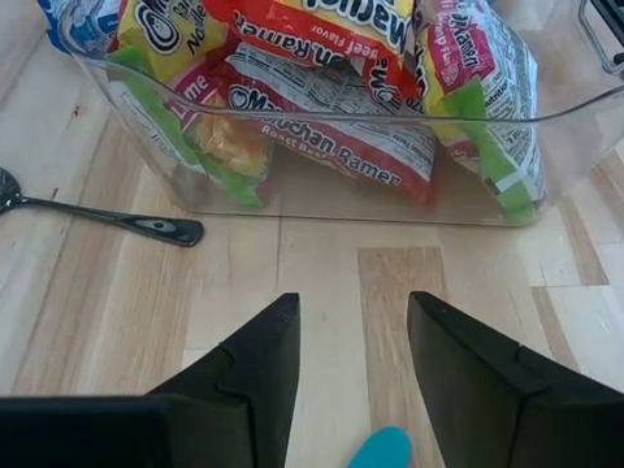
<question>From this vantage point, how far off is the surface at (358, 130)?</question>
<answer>Approximately 18.2 centimetres.</answer>
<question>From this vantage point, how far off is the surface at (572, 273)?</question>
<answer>Approximately 22.4 centimetres.</answer>
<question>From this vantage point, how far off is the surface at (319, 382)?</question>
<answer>Approximately 19.4 centimetres.</answer>
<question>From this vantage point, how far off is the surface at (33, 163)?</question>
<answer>Approximately 27.4 centimetres.</answer>
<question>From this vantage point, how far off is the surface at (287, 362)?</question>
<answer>Approximately 8.3 centimetres.</answer>
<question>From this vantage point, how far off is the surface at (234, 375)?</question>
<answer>Approximately 6.4 centimetres.</answer>
